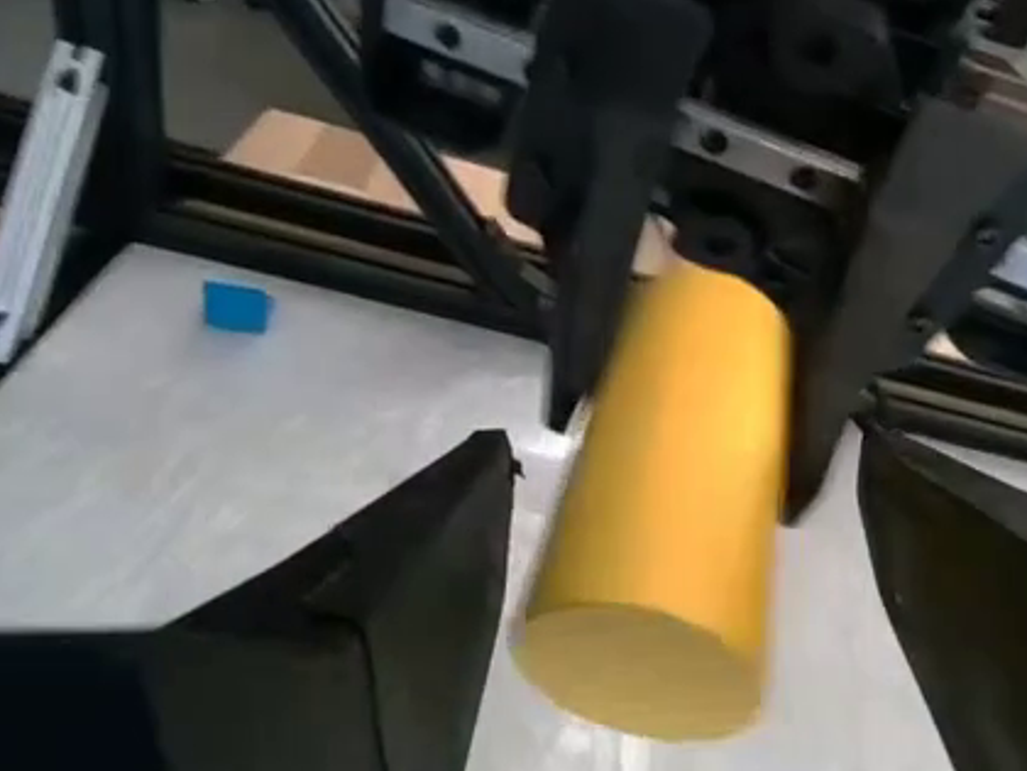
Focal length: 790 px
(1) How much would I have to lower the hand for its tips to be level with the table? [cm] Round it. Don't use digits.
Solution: Twenty-three centimetres
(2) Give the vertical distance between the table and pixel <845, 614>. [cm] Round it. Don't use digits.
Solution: Zero centimetres
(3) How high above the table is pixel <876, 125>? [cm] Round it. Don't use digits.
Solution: Twenty-five centimetres
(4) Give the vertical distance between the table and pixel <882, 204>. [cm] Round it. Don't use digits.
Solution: Twenty-five centimetres
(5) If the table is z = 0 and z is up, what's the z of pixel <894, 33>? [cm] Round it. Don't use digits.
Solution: Twenty-seven centimetres
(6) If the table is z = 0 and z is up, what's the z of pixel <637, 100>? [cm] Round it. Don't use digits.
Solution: Twenty-five centimetres
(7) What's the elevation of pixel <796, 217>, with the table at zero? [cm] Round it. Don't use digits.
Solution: Twenty-three centimetres
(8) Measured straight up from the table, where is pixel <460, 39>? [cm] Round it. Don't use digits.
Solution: Twenty-four centimetres
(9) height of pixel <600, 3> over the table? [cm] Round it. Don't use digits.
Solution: Twenty-six centimetres
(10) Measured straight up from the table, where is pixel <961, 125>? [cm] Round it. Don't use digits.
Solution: Twenty-seven centimetres
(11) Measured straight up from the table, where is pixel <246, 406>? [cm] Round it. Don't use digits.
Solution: Zero centimetres
